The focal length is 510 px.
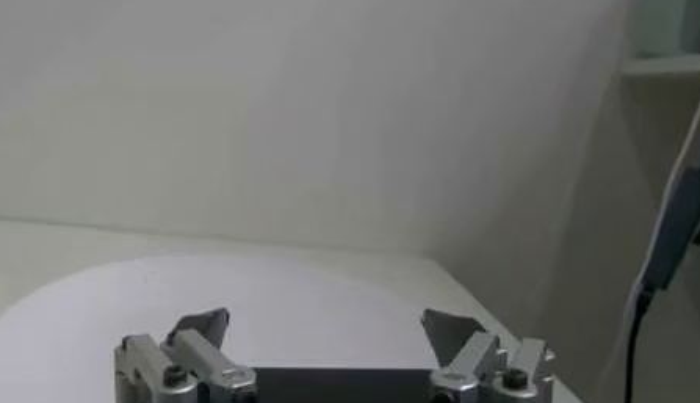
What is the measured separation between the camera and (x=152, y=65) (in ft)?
1.97

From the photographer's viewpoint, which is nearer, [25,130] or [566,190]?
[25,130]

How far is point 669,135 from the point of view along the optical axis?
75.2 centimetres

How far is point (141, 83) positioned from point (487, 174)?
18.37 inches

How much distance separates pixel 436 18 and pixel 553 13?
6.12 inches

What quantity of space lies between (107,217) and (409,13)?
461 millimetres

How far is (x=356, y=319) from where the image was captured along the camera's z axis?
0.45 meters

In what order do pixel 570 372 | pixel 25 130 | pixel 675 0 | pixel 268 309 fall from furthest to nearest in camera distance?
pixel 570 372, pixel 675 0, pixel 25 130, pixel 268 309

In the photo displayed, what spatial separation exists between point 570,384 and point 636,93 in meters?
0.44

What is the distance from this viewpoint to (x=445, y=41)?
0.66m

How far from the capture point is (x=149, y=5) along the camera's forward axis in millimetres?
582

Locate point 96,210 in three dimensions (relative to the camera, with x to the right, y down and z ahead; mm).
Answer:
(-325, 12, 628)

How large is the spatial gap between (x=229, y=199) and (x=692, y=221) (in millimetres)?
514

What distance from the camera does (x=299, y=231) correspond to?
687 millimetres

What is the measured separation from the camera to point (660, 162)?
0.76 m

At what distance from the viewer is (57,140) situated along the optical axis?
59.9cm

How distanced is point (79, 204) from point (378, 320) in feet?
1.37

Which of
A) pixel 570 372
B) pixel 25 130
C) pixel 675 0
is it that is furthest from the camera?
pixel 570 372

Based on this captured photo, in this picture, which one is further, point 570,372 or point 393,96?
point 570,372

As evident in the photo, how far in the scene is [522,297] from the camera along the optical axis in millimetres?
773

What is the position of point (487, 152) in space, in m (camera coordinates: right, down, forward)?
(0.183, -0.065, 0.710)

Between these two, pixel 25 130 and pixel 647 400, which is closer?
pixel 25 130

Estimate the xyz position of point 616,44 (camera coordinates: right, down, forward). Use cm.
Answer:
(34.9, -20.7, 70.6)
